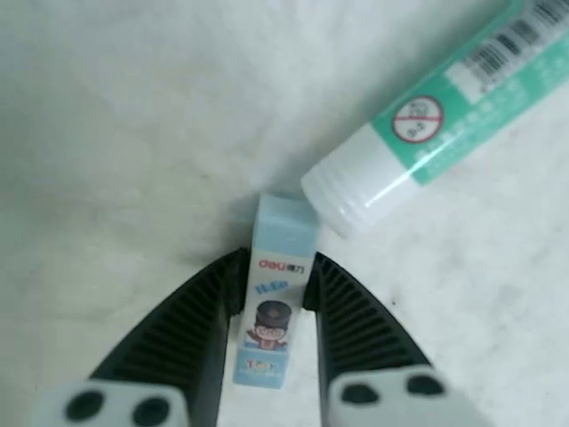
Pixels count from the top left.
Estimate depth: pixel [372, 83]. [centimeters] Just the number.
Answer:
12.4
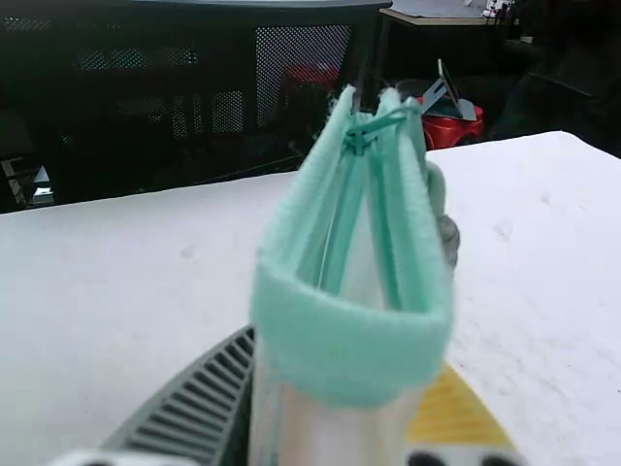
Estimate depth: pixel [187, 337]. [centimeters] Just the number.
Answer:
31.1
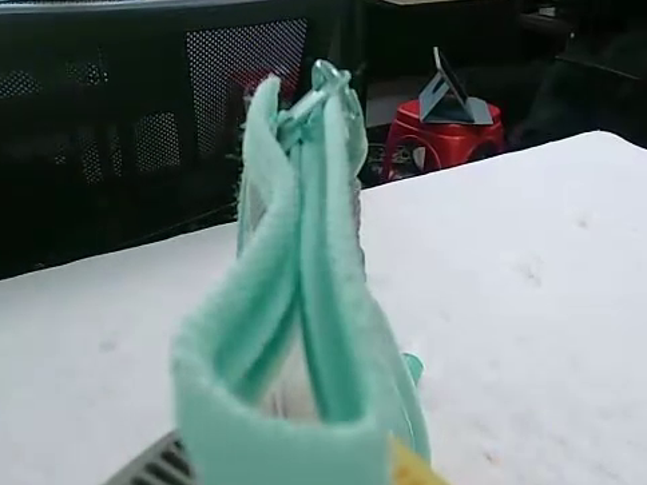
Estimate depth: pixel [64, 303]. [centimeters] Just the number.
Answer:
43.4
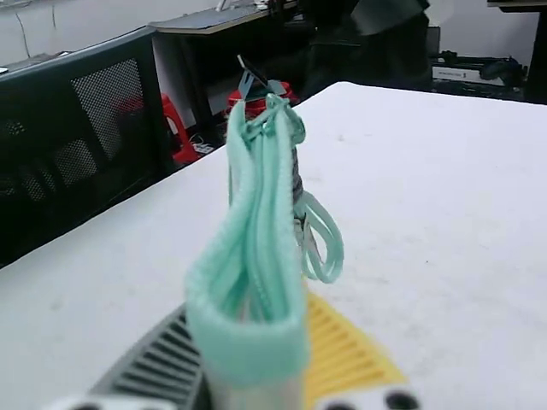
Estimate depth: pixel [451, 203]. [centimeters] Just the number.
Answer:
43.9
